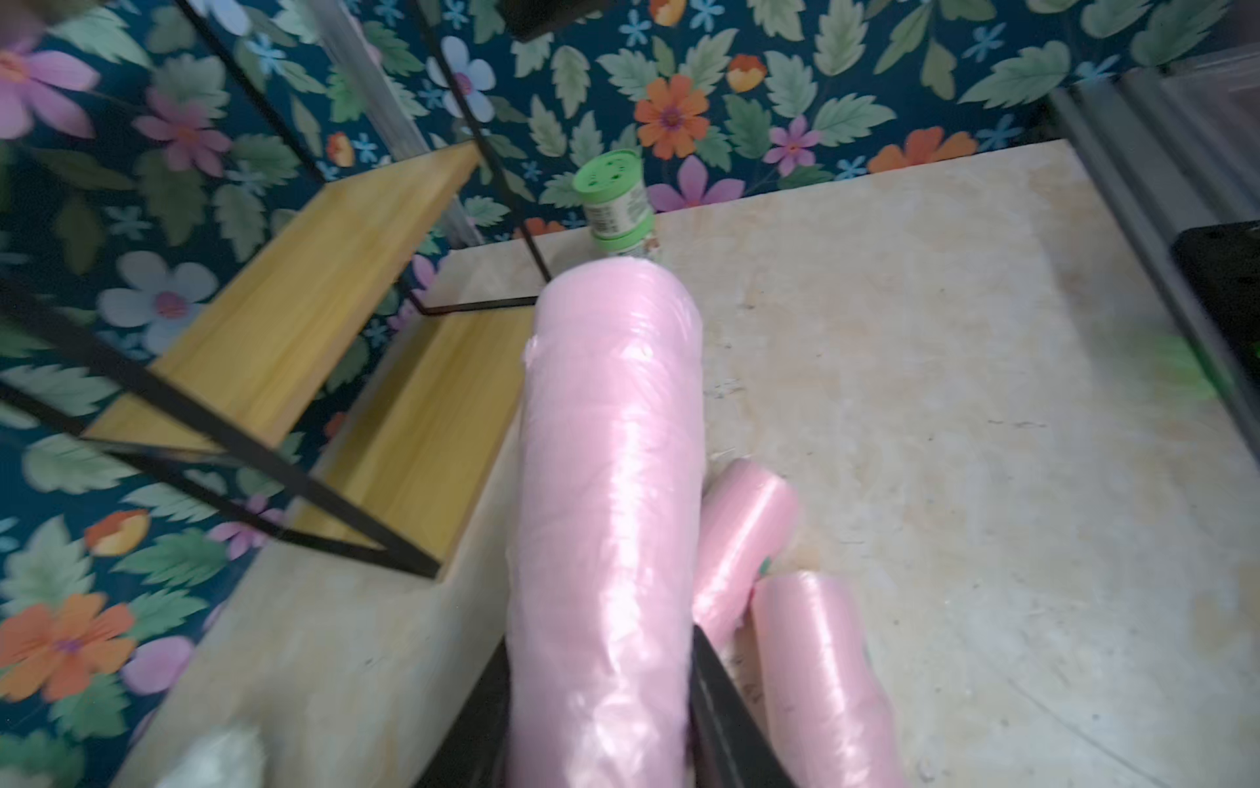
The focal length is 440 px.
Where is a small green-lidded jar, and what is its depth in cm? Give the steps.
Pixel: (617, 204)
Opposite edges: (583, 207), (643, 184)
Size in pixels = √((643 − 583)² + (207 − 184)²) = 64 px
Physical size ≈ 6.1 cm
Depth = focal length × physical size / size in pixels = 440 × 6.1 / 64 = 41.9 cm
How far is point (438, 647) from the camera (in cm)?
31.9
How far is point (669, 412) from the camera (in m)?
0.099
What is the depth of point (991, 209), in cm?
39.2
